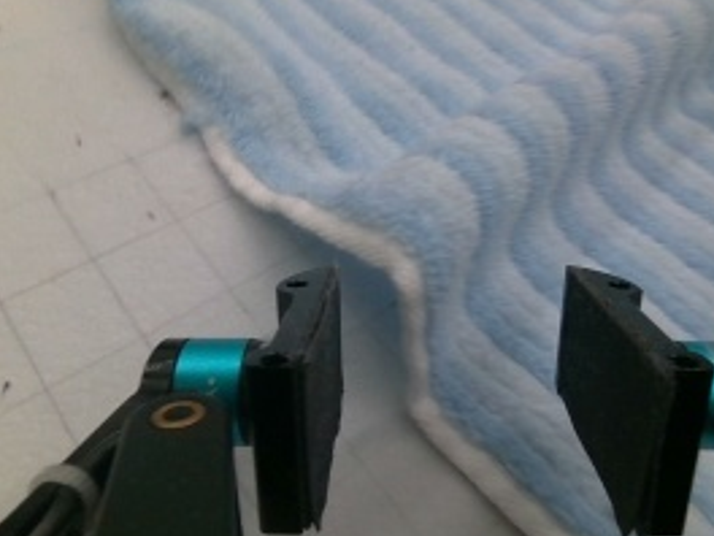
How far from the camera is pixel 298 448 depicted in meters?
0.072

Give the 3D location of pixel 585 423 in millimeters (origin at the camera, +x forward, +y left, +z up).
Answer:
(88, -35, -24)

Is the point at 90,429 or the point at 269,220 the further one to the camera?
the point at 269,220

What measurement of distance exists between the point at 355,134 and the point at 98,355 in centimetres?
8.8

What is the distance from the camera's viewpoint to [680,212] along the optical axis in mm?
160

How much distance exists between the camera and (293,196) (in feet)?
0.474

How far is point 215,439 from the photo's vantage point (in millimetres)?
62

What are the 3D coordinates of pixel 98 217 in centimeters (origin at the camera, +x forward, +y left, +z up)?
(14.0, 5.9, 1.1)

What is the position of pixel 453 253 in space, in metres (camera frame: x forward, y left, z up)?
(0.127, -0.021, 0.003)

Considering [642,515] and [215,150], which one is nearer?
[642,515]

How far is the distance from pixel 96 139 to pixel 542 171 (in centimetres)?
11.4

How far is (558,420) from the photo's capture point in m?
0.119

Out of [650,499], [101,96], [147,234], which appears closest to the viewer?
[650,499]

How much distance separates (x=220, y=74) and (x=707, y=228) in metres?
0.145

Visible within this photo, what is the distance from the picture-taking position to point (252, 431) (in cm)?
7.4

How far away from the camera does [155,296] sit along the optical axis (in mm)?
129

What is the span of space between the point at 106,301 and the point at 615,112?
14.2cm

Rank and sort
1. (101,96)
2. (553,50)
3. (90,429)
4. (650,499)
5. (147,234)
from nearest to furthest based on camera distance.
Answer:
1. (650,499)
2. (90,429)
3. (147,234)
4. (101,96)
5. (553,50)

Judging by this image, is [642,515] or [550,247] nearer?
[642,515]

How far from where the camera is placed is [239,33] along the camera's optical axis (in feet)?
0.616

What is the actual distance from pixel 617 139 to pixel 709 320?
0.192 feet

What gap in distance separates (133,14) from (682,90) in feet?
0.577

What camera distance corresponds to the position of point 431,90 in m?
0.181
